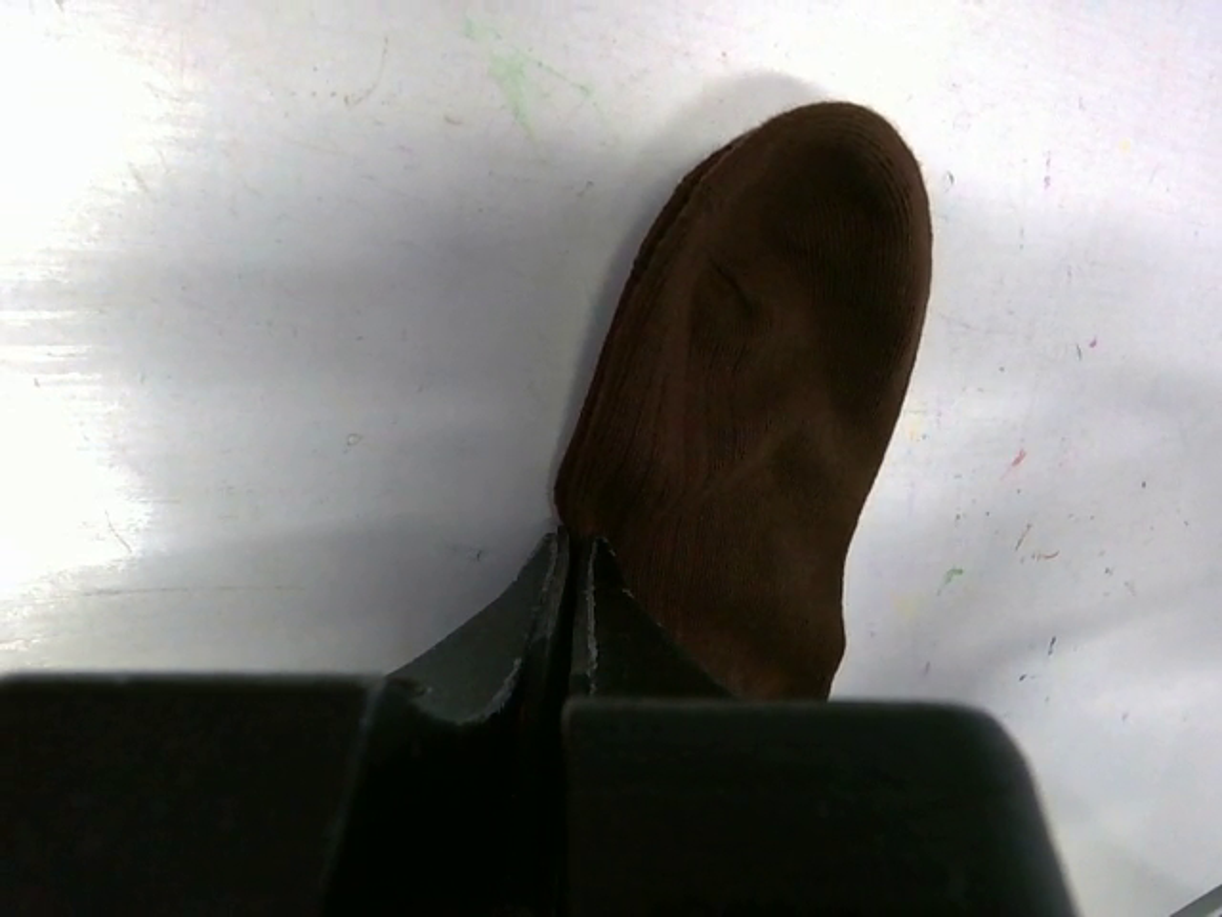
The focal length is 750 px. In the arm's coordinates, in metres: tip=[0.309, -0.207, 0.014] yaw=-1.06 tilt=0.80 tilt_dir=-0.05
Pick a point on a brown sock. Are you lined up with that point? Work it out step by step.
Brown sock: pixel (722, 459)
Where the gripper would land if lowered straight down: (565, 543)
Gap right in the image ≈ 0.034 m
Gap up in the image ≈ 0.016 m
Image right, in the arm's axes = (cos(yaw), sin(yaw)) = (cos(-1.06), sin(-1.06)) = (0.489, -0.872)
Image up, in the arm's axes = (-sin(yaw), cos(yaw)) = (0.872, 0.489)
Move = gap right × image right + gap up × image up = 0.034 × (0.489, -0.872) + 0.016 × (0.872, 0.489) = (0.031, -0.022) m
Target = tip + move = (0.309, -0.207) + (0.031, -0.022) = (0.340, -0.229) m
Distance to move = √(0.031² + (-0.022)²) = 0.038 m
Lined up (within 0.02 m)? 0.038 ≥ 0.02, so no
